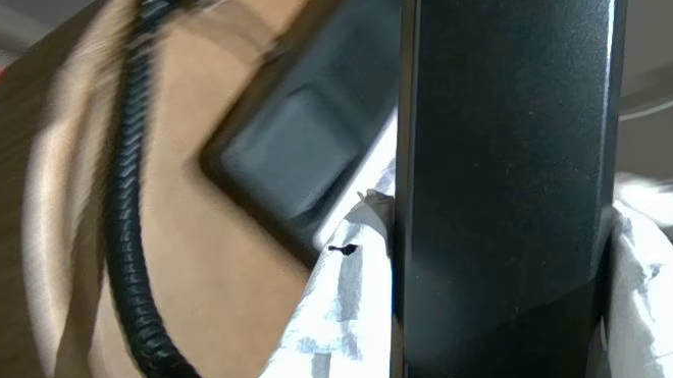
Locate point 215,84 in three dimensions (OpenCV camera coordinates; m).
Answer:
(-0.063, -0.056, 0.377)

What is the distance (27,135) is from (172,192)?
68 mm

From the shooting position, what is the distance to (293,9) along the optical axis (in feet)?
1.381

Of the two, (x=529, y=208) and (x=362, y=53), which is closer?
(x=529, y=208)

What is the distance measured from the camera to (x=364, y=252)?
0.119 m

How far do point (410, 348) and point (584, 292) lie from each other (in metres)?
0.035

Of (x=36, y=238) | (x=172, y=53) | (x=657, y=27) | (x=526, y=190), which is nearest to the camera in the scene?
(x=526, y=190)

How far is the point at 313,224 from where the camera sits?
37.7cm

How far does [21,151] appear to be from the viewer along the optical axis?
0.320 meters

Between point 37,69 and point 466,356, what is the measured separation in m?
0.303

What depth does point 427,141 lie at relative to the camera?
12.1 centimetres

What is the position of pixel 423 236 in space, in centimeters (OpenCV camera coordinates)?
(1.6, 0.9, 12.1)

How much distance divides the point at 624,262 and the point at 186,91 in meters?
0.293

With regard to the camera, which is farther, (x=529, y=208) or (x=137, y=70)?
(x=137, y=70)

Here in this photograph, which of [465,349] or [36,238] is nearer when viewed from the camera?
[465,349]

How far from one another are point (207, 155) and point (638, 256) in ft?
0.897

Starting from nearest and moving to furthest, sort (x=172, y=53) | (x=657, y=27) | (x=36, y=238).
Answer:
(x=36, y=238), (x=172, y=53), (x=657, y=27)

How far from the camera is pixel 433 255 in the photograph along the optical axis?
12.1 cm

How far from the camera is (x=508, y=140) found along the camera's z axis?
11.8 cm

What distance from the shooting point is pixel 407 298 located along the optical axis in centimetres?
12.2

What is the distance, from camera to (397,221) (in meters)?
0.127

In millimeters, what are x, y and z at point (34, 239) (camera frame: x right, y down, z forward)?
(-126, 23, 299)

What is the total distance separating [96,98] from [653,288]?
286mm
